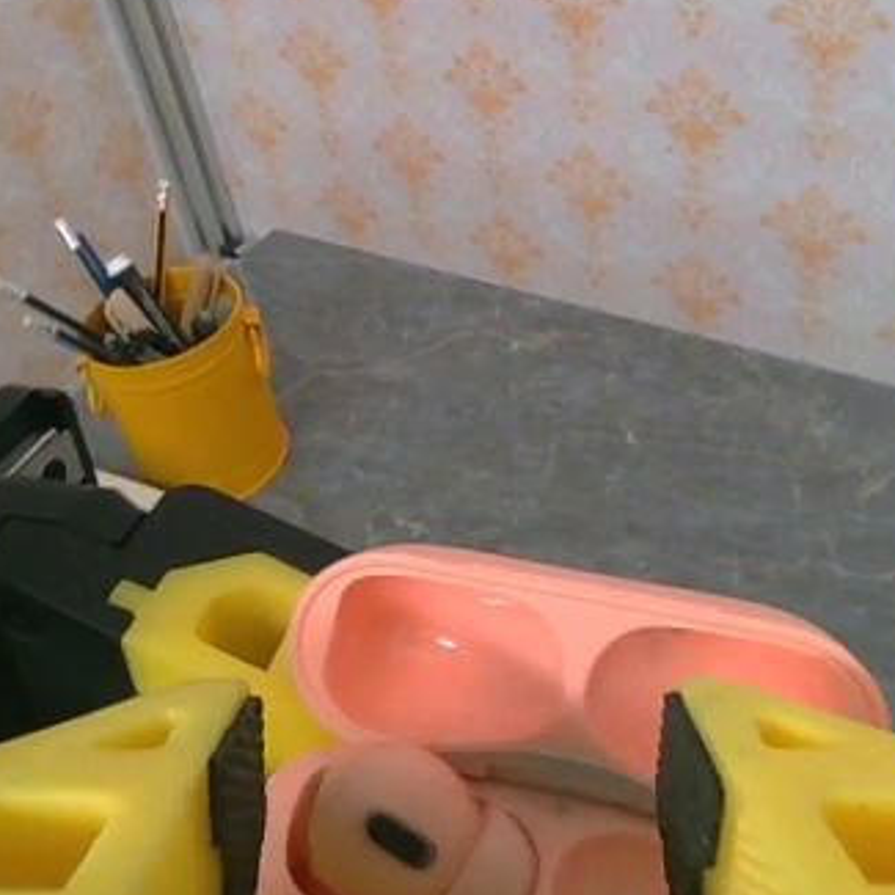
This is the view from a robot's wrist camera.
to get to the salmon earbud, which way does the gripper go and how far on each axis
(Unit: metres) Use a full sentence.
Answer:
The move that takes the tool tip to the salmon earbud, in its own frame, is 0.006 metres to the left, 0.018 metres down and 0.003 metres forward.
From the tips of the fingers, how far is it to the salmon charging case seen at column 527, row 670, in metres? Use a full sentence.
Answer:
Measured from the fingertips, the salmon charging case is 0.020 metres away.
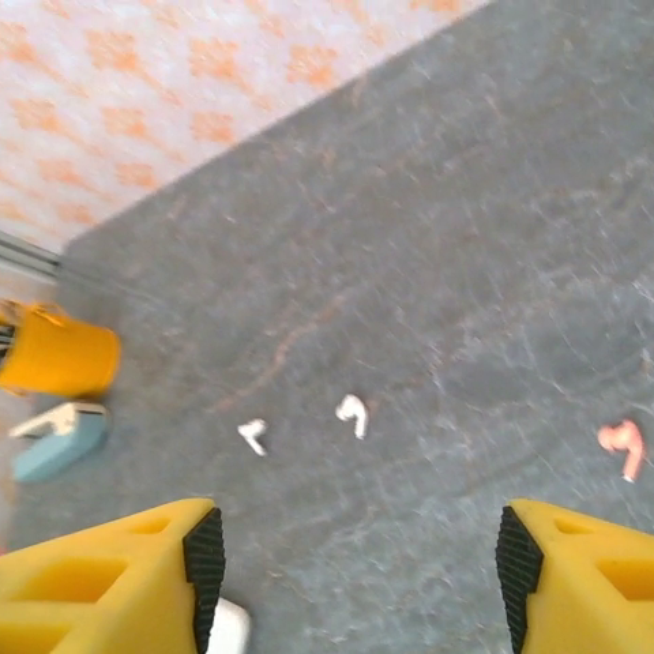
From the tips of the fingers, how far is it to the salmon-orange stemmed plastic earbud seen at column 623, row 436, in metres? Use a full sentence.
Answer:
Measured from the fingertips, the salmon-orange stemmed plastic earbud seen at column 623, row 436 is 0.255 metres away.
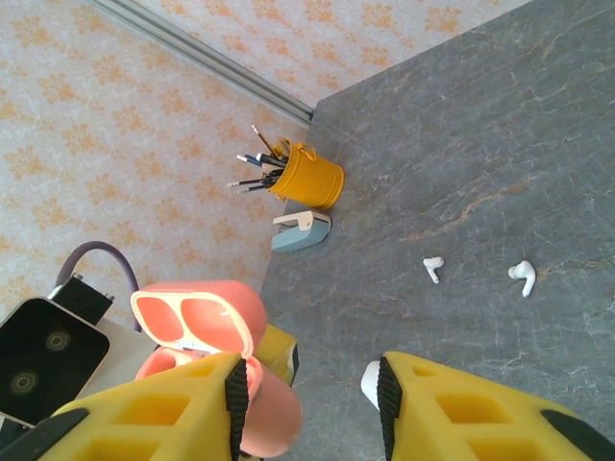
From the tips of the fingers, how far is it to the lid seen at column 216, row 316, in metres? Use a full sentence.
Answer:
Measured from the fingertips, the lid seen at column 216, row 316 is 0.032 metres away.
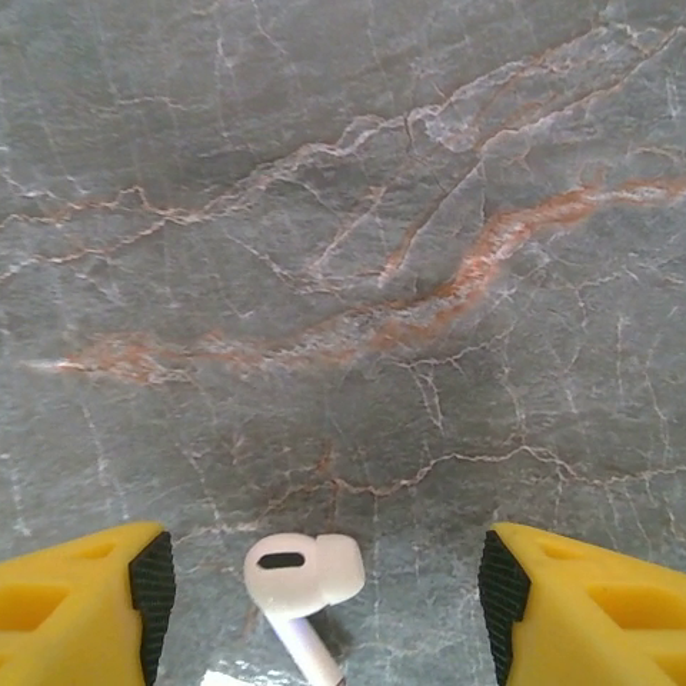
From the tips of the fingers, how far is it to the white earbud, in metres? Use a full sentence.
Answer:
Measured from the fingertips, the white earbud is 0.013 metres away.
